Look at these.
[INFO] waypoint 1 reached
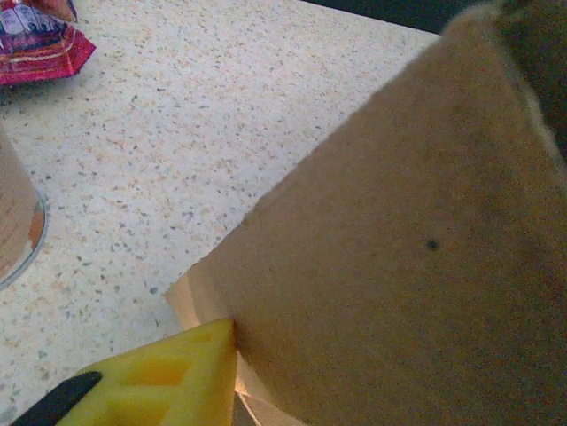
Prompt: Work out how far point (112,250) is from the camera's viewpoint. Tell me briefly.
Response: Looking through the camera, point (112,250) is about 16.0 centimetres away.

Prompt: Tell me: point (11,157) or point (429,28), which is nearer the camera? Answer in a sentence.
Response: The nearer to the camera, of point (11,157) and point (429,28), is point (11,157).

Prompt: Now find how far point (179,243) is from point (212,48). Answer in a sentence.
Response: A straight line from point (212,48) to point (179,243) would be 17.1 centimetres long.

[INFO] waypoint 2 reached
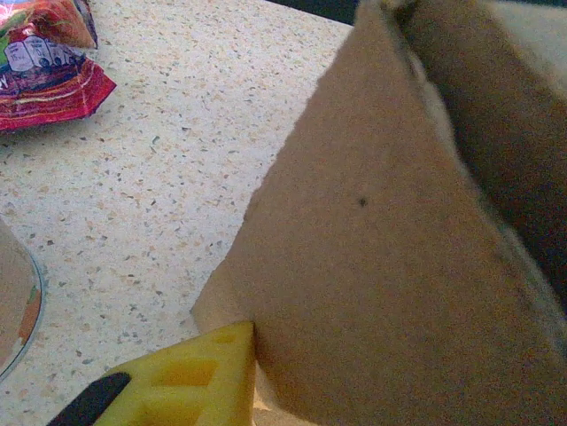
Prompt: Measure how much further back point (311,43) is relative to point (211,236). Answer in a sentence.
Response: Compared with point (211,236), point (311,43) is farther from the lens by 11.7 centimetres.

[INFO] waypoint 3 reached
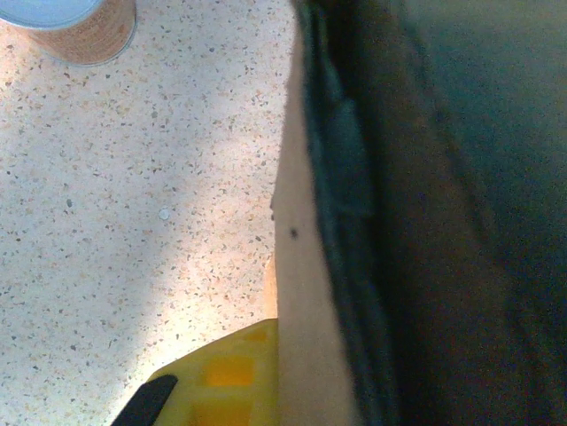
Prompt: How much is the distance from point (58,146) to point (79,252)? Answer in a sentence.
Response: The real-world distance between point (58,146) and point (79,252) is approximately 7.5 centimetres.

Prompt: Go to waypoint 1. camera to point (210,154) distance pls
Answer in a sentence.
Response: Relative to the camera, point (210,154) sits at a depth of 20.8 centimetres.

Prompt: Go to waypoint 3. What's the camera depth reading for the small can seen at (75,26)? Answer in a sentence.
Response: The distance from the camera to the small can seen at (75,26) is 17.9 centimetres.

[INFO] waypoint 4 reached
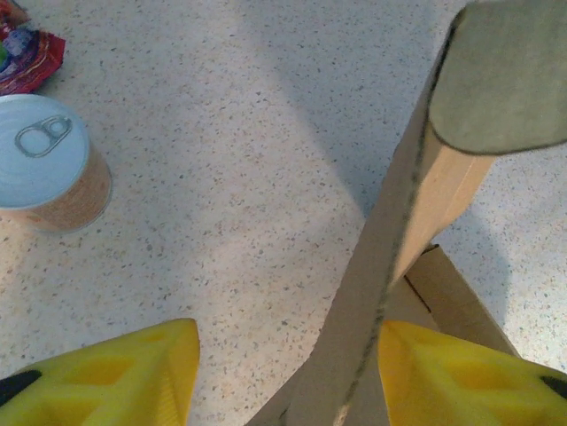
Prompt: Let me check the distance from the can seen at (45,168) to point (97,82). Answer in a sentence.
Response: The can seen at (45,168) and point (97,82) sit about 12.4 centimetres from each other.

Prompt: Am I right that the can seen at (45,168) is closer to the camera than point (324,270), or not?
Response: Yep

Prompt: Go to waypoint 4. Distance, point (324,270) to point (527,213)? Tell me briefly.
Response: Between point (324,270) and point (527,213), the distance is 23.3 centimetres.

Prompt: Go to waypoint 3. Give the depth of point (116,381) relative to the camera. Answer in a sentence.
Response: From where the picture was taken, point (116,381) is about 25.8 centimetres away.

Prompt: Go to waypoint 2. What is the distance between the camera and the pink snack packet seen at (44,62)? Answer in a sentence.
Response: Seen from the camera, the pink snack packet seen at (44,62) lies at a depth of 14.5 centimetres.

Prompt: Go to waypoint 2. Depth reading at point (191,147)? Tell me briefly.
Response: The depth at point (191,147) is 19.2 centimetres.

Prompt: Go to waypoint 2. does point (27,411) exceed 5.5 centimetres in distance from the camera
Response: Yep

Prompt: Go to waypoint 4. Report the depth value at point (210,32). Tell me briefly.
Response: Point (210,32) sits 33.5 centimetres from the camera.

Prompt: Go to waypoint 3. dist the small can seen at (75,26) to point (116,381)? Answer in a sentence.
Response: The estimated distance from point (116,381) to the small can seen at (75,26) is 23.9 centimetres.

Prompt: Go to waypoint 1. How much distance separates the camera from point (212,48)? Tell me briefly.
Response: The distance between the lens and point (212,48) is 26.5 centimetres.

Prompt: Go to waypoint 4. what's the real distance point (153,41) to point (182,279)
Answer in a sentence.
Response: Taking depth into account, point (153,41) and point (182,279) are 22.1 centimetres apart.

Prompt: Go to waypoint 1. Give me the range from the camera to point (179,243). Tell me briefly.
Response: Point (179,243) appears at a camera distance of 17.1 centimetres.

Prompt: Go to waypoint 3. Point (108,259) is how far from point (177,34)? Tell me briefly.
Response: Between point (177,34) and point (108,259), the distance is 16.9 centimetres.

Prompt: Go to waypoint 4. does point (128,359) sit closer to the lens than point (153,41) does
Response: Yep

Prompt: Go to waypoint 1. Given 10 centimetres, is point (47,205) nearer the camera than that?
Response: Nope

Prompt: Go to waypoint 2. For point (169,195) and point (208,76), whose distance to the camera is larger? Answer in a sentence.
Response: Of point (169,195) and point (208,76), the one sitting further away is point (208,76).

